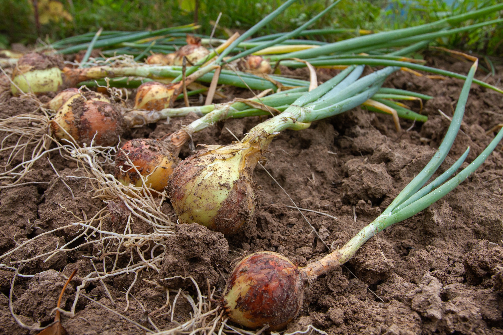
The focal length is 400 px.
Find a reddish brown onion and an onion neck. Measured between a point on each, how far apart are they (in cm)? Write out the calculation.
Reddish brown onion: pixel (264, 291), depth ≈ 30.6 cm
Onion neck: pixel (346, 249), depth ≈ 35.6 cm
Gap in the image plane ≈ 7.8 cm
Depth gap = 35.6 − 30.6 = 5.0 cm
Straight-line distance = √(gap in the image plane² + depth gap²) = √(7.8² + 5.0²) = 9.3 cm
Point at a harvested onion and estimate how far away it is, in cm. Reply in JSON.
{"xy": [235, 163], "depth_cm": 37.7}
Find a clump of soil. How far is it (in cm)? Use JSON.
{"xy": [194, 256], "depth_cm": 33.1}
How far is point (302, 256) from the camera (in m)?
0.374
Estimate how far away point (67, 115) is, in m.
0.453
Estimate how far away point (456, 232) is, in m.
0.403
